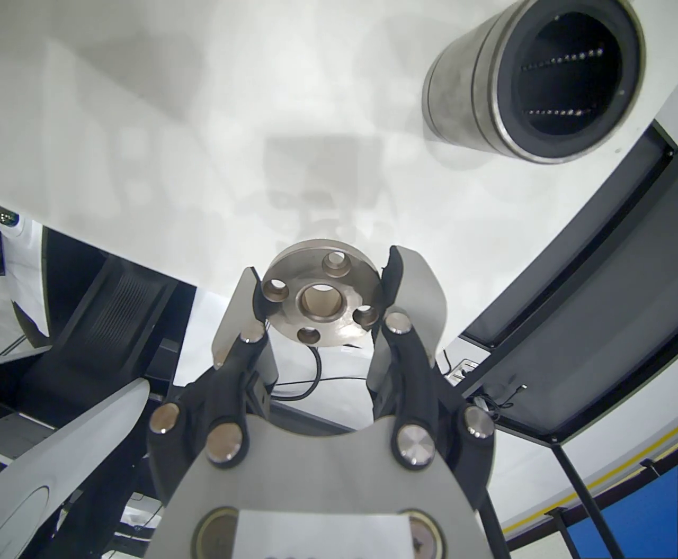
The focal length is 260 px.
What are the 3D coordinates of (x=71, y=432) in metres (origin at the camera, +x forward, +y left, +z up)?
(0.310, 0.344, -0.216)

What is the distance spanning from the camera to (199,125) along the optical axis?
0.455ft

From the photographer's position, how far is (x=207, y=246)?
0.583 feet

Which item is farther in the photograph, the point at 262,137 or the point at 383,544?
the point at 262,137

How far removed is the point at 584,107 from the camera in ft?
0.246

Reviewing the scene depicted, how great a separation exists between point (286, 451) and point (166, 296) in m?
0.626

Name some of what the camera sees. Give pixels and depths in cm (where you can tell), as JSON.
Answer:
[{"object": "steel linear bearing", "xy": [530, 79]}, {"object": "tabletop", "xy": [160, 132], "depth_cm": 14.1}, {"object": "metal flange", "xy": [319, 318], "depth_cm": 11.5}]

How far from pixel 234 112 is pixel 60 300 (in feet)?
2.200

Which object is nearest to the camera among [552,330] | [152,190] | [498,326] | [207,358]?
[152,190]

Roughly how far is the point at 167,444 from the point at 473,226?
0.181 metres

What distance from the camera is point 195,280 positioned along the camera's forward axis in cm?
19.3

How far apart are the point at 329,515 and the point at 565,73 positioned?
0.147 m

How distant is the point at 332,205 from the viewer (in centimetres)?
15.8

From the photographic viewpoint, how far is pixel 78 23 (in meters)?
0.113

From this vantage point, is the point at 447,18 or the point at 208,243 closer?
the point at 447,18

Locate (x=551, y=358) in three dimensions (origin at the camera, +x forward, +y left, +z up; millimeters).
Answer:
(466, -439, -170)

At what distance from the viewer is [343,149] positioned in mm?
141

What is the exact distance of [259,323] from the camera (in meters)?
0.094
